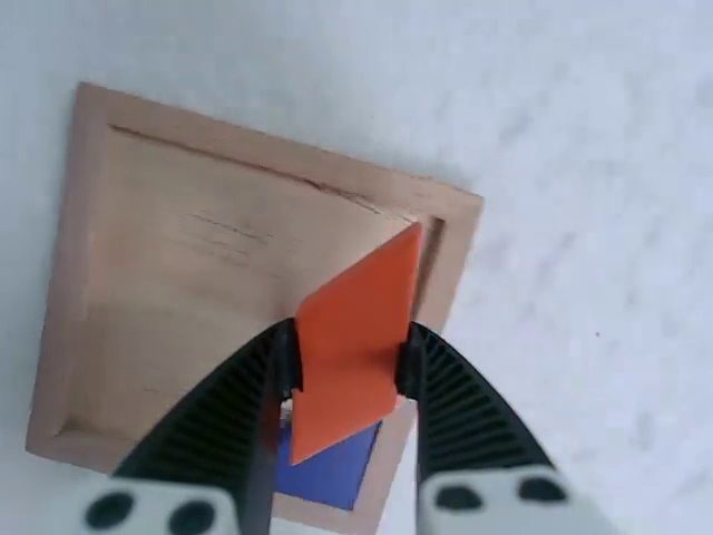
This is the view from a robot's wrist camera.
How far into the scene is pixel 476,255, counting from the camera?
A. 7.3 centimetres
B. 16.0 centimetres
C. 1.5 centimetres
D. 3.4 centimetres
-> B
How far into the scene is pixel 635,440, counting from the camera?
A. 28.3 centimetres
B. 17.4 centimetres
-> B
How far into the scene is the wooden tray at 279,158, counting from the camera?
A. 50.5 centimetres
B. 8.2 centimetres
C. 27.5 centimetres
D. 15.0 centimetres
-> D
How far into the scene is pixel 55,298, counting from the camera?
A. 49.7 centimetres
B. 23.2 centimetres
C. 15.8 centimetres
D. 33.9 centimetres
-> C
